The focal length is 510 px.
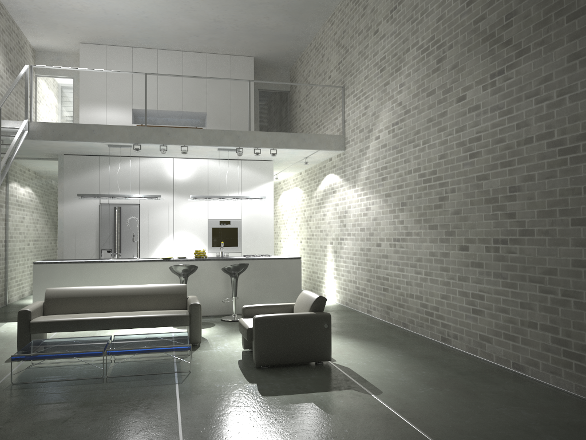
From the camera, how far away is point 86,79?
1211 centimetres

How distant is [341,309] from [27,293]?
635 cm

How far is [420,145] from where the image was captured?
22.7 feet

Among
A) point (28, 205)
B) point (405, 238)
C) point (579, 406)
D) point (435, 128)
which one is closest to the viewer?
point (579, 406)

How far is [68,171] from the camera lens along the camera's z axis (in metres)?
9.97

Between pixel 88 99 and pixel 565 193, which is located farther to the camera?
pixel 88 99

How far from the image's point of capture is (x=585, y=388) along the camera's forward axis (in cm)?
420

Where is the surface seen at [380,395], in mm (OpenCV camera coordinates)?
(749, 1496, 4329)

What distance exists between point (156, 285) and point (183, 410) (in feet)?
10.4

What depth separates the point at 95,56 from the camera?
12.2 meters

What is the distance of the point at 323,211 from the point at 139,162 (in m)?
4.00

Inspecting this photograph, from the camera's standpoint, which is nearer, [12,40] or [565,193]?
[565,193]

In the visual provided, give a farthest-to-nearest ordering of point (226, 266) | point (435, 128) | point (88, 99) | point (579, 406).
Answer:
1. point (88, 99)
2. point (226, 266)
3. point (435, 128)
4. point (579, 406)

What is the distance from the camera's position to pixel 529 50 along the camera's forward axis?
484cm

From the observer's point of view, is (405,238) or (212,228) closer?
(405,238)

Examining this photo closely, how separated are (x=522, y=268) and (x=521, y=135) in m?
1.30

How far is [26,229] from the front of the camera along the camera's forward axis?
33.9ft

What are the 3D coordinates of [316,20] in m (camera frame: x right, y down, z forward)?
(0.50, -4.30, 10.97)

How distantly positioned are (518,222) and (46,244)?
910 cm

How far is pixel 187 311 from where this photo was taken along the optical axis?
644 cm

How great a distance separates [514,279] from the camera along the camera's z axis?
5.05m

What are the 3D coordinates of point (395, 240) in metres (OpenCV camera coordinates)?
(1.54, 0.31, 7.67)

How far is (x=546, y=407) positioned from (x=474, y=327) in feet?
5.63
